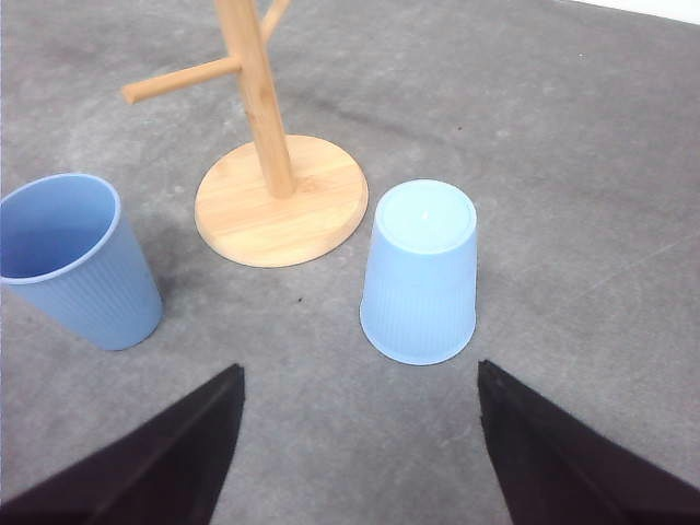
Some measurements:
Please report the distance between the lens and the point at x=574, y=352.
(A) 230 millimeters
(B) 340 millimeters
B
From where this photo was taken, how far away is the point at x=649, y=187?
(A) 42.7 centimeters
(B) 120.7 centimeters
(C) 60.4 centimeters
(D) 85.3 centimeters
A
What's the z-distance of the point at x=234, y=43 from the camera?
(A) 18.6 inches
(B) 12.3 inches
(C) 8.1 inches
B
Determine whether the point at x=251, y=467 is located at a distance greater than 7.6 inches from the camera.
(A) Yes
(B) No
A
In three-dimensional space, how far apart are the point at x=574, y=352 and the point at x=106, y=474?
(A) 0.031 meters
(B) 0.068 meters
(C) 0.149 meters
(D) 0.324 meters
D
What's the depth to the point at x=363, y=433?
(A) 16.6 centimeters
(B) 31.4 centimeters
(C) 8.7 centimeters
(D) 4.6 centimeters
B
